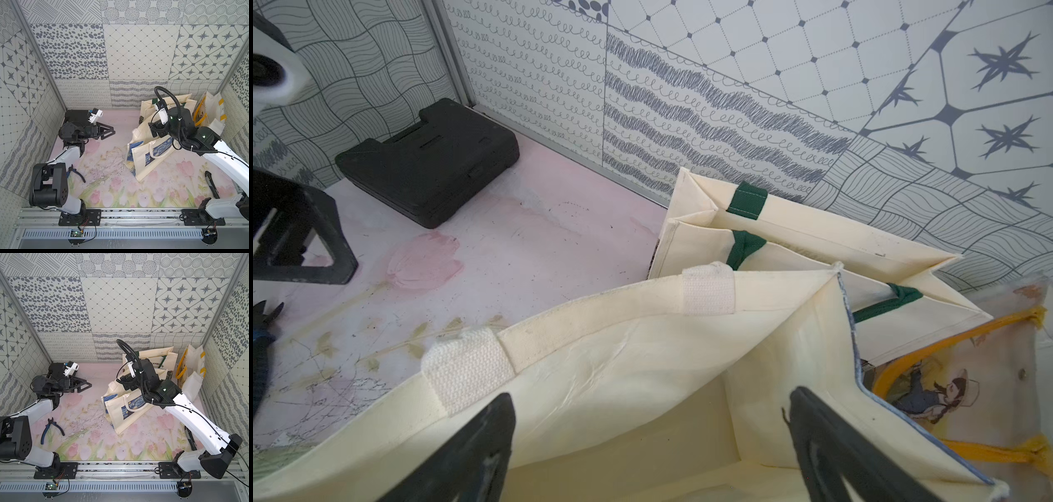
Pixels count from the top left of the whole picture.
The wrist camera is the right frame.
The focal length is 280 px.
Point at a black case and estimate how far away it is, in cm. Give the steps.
Location: (427, 160)
Endpoints: (378, 199), (480, 114)
Size in the image = √((480 − 378)² + (199 − 114)²) = 133 px
Actual size ≈ 23.1 cm
Distance = focal length × actual size / size in the image = 280 × 23.1 / 133 = 48.6 cm
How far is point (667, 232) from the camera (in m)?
0.289
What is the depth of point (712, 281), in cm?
20.2
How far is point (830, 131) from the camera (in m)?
0.407
